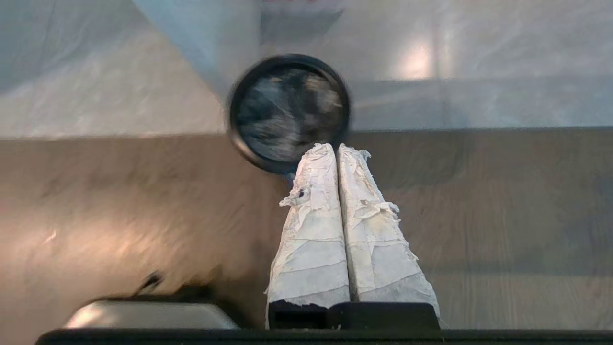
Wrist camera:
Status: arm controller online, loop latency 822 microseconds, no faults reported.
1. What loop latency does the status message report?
822 microseconds
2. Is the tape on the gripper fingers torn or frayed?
Yes, the tape is visibly torn and frayed.
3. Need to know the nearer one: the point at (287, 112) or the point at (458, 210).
The point at (287, 112)
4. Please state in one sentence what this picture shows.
The picture shows a gripper with two fingers wrapped in worn, pale tape, pointing toward a round, black-rimmed object.
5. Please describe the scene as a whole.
Two gripper fingers covered in frayed, whitish tape extend from the bottom of the view toward a blurry round object with a black rim. The background is divided between a brownish surface and a lighter grey area above it. A blurred grey and black object is partly visible at the lower left.
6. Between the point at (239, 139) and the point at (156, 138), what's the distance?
50.0 centimetres
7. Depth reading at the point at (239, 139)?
51.1 centimetres
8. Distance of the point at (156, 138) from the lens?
89.0 centimetres
